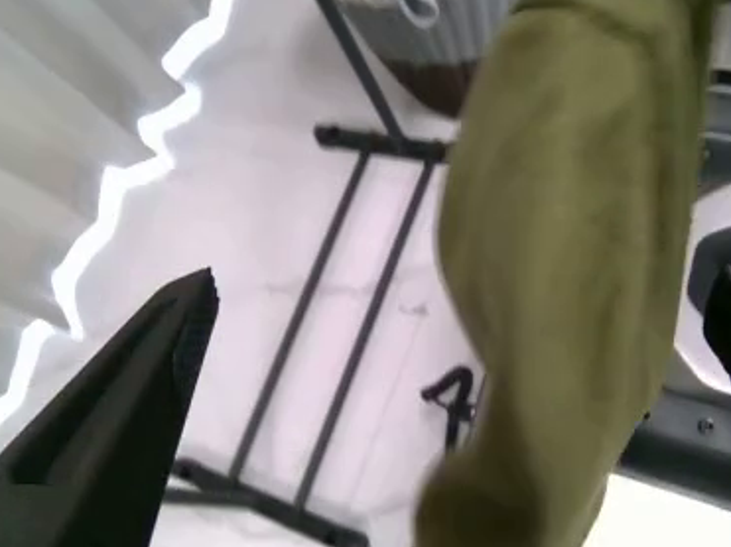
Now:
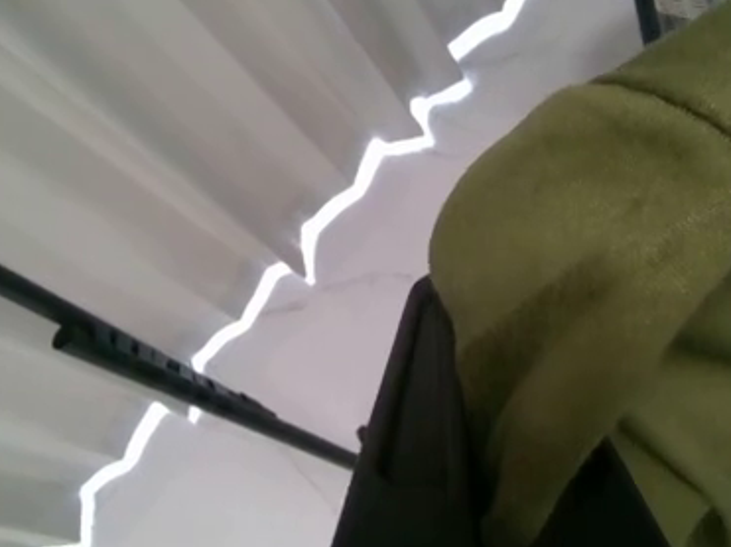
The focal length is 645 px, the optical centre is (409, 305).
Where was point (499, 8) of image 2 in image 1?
[205, 15]
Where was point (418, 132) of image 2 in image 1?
[151, 154]
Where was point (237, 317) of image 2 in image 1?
[3, 393]
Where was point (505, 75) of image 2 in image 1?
[227, 81]
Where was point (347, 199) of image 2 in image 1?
[98, 238]
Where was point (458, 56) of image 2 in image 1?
[176, 71]
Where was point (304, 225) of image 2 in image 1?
[53, 276]
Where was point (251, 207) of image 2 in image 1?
out of view
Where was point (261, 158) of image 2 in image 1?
out of view
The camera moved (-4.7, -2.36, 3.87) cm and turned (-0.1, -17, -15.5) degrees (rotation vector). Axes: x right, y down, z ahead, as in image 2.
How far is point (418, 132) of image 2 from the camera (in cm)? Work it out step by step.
Match in image 1: (151, 154)
Lens distortion: small
With the camera's turn undone = (151, 154) rotated by (0.1, 17, 15.5) degrees = (398, 127)
Parallax in x = 398 - 418 = -20 px
Pixels from centre = 398 - 409 = -11 px
Depth = (focal length * move right - pixels from centre * move ahead) / parallax = (645 * (-4.7) - (-11) * 3.87) / (-20) = (-3031.5 - (-42.57)) / (-20) = -2988.93 / (-20) = 149.4 cm
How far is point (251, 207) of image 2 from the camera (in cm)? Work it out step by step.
Match in image 1: out of view, so can't triangulate
Estimated depth ≈ 137.0 cm
